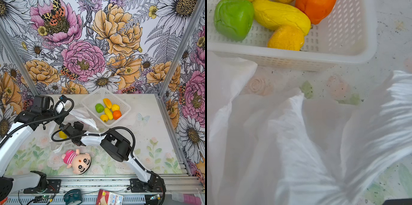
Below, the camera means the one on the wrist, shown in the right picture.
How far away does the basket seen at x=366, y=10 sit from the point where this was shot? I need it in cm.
Roughly 36.2 cm.
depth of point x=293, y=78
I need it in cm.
Roughly 41.2 cm.
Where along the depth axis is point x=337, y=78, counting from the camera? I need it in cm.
Roughly 43.7 cm.
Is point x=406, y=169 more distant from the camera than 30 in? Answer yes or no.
No.
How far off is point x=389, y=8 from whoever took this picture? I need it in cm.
Roughly 52.7 cm.
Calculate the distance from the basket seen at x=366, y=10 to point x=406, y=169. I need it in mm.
Roughly 249 mm.
